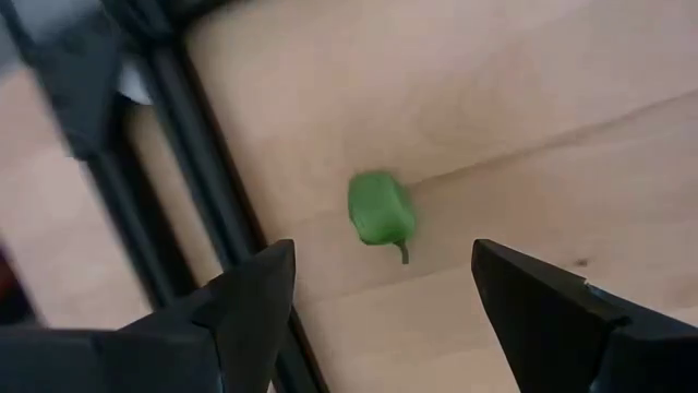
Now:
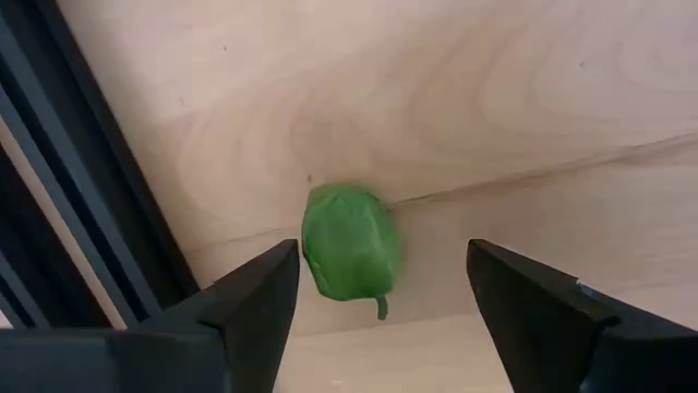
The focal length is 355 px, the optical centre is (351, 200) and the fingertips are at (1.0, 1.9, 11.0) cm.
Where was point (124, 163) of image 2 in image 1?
[233, 172]
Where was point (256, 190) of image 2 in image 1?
[317, 182]
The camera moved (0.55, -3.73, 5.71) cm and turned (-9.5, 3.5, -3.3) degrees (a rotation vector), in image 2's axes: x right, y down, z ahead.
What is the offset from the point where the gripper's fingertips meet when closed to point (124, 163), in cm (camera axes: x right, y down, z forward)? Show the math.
In image 1: (233, 172)
Lens distortion: small
Without the rotation = (233, 172) rotated by (9.5, -3.5, 3.3) degrees = (208, 102)
Disparity in x = 208 - 124 = 84 px
Pixels from centre = 208 - 351 = -143 px
Depth = (focal length * move right - pixels from centre * move ahead) / disparity = (355 * 0.55 - (-143) * 5.71) / 84 = (195.25 - (-816.53)) / 84 = 1011.78 / 84 = 12.0 cm
Right of the camera = (x - centre x) * depth / focal length = (124 - 351) * 12.0 / 355 = -7.7 cm
Down from the camera = (y - centre y) * depth / focal length = (163 - 200) * 12.0 / 355 = -1.3 cm
Offset = (right, down, depth) - fingertips = (-7.7, -1.3, 12.0) - (1.0, 1.9, 11.0) = (-8.7, -3.2, 1.0) cm
Between the fingers? no
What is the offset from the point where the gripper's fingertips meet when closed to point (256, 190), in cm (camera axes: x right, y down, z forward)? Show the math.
In image 1: (317, 182)
Lens distortion: small
Without the rotation = (317, 182) rotated by (9.5, -3.5, 3.3) degrees = (297, 119)
Disparity in y = 119 - 190 = -71 px
Pixels from centre = 119 - 200 = -81 px
Depth = (focal length * move down - pixels from centre * move ahead) / disparity = (355 * (-3.73) - (-81) * 5.71) / (-71) = (-1324.15 - (-462.51)) / (-71) = -861.64 / (-71) = 12.1 cm
Right of the camera = (x - centre x) * depth / focal length = (256 - 351) * 12.1 / 355 = -3.2 cm
Down from the camera = (y - centre y) * depth / focal length = (190 - 200) * 12.1 / 355 = -0.3 cm
Offset = (right, down, depth) - fingertips = (-3.2, -0.3, 12.1) - (1.0, 1.9, 11.0) = (-4.2, -2.2, 1.1) cm
Between the fingers? no
